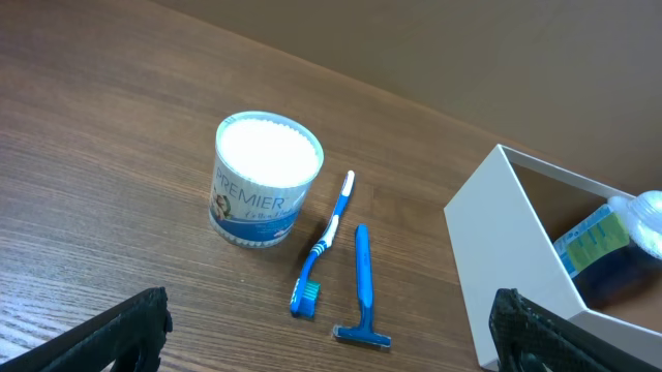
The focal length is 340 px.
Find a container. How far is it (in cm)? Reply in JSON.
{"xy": [253, 206], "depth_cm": 23.8}
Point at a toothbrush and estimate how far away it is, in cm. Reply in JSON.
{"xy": [306, 288], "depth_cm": 25.3}
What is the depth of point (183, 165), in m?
0.31
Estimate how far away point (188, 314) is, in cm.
22.0
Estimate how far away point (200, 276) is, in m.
0.24
